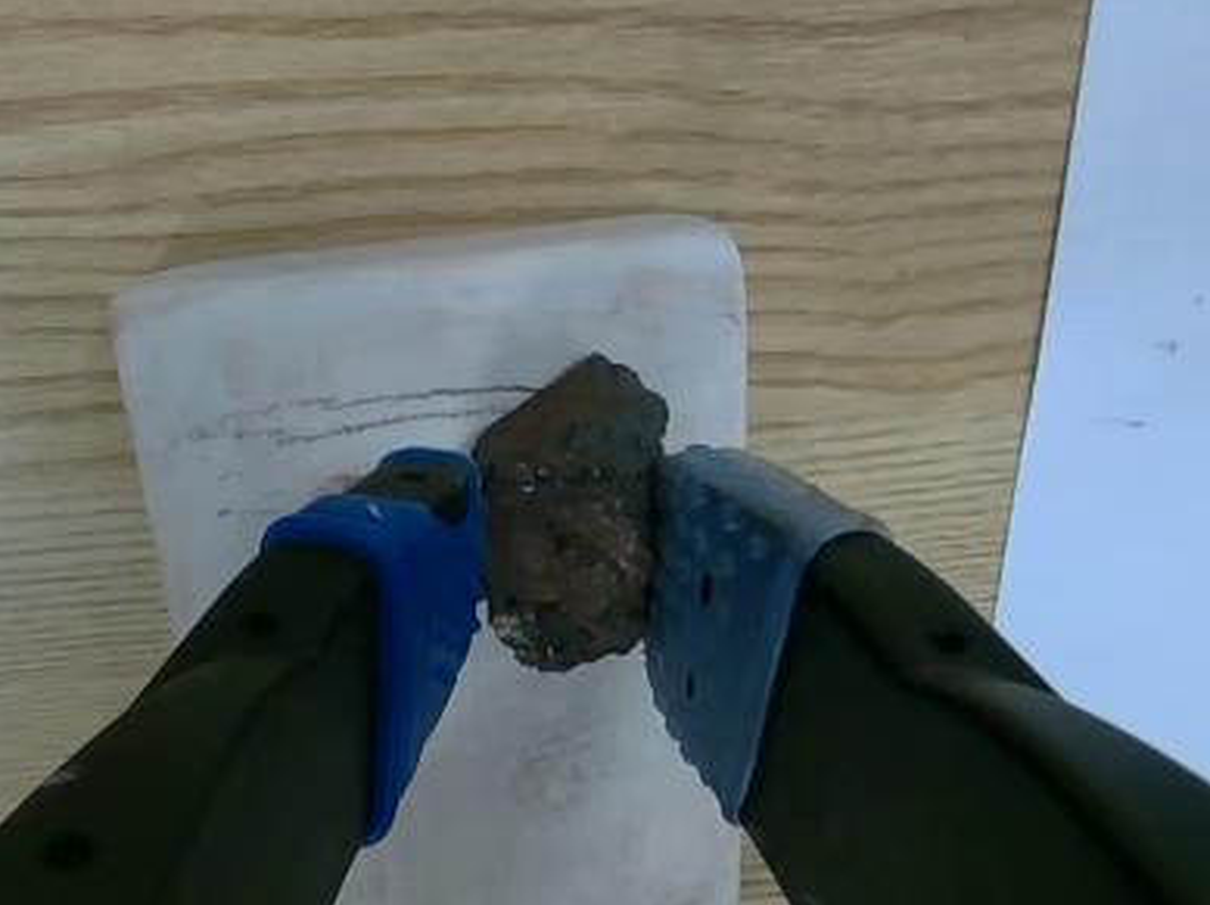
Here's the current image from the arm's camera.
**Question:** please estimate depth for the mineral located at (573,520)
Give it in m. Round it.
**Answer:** The depth is 0.14 meters.

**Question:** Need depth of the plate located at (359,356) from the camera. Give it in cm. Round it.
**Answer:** I'd estimate 12 centimeters.

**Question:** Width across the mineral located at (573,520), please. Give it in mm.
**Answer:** That'd be about 19 millimeters.

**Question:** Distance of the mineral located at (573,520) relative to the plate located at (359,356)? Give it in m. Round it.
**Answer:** Around 0.03 meters, point to point.

